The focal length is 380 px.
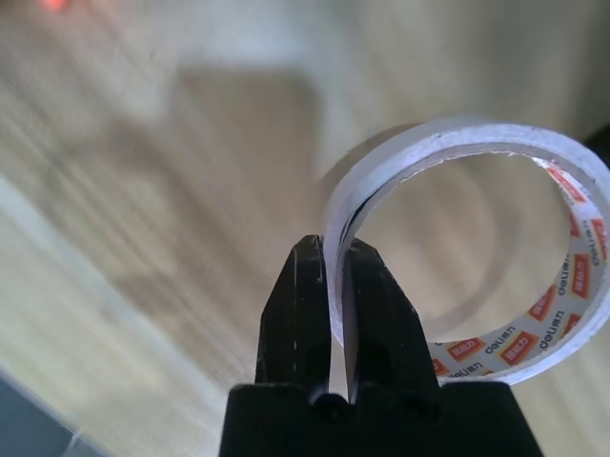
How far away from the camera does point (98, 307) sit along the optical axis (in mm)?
134

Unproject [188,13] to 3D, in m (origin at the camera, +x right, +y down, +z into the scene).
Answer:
(-0.034, -0.064, 0.113)

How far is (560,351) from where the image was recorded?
0.12 meters

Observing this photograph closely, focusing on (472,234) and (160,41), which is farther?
(472,234)

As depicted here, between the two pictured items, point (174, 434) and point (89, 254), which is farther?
point (174, 434)

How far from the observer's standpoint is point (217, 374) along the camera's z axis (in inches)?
5.88

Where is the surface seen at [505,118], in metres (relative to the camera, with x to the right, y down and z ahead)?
(0.075, -0.039, 0.136)

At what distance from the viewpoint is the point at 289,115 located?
4.94 inches

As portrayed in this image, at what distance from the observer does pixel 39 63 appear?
11.1cm

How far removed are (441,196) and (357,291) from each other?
0.227 ft

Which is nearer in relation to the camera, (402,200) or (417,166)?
(417,166)

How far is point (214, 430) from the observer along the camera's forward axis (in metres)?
0.16

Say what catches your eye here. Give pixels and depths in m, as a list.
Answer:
- white tape roll (496, 258): 0.152 m

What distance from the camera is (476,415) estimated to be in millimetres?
57

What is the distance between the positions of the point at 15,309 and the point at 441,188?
0.519 feet

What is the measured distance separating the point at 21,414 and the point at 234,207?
0.357 ft

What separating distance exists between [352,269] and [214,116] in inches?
2.63

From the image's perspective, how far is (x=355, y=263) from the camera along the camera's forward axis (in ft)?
0.34
